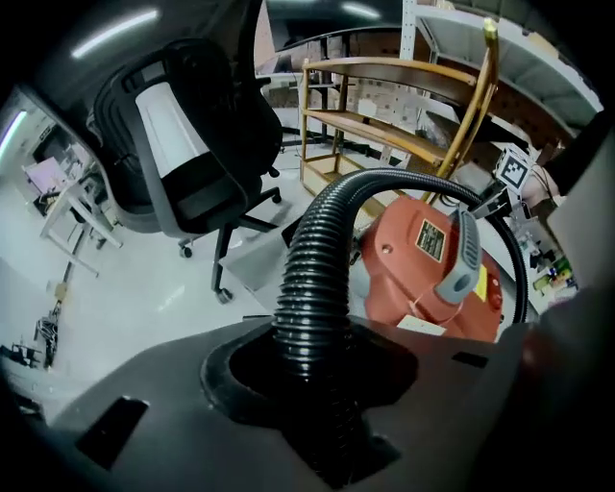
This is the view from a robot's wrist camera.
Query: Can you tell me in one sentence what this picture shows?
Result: A fisheye view of a cluttered indoor workspace shows a black ribbed hose in front of a red machine, with a black office chair and a wooden shelf rack behind.
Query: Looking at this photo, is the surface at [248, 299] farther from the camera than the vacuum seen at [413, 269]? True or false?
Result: true
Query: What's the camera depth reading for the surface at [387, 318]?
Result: 14.9 centimetres
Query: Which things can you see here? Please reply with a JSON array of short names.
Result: ["black office chair", "wooden shelf rack", "red machine with a grey handle", "black corrugated hose", "white table", "black-and-white square marker", "ceiling light"]
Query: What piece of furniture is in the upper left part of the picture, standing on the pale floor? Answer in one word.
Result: Chair
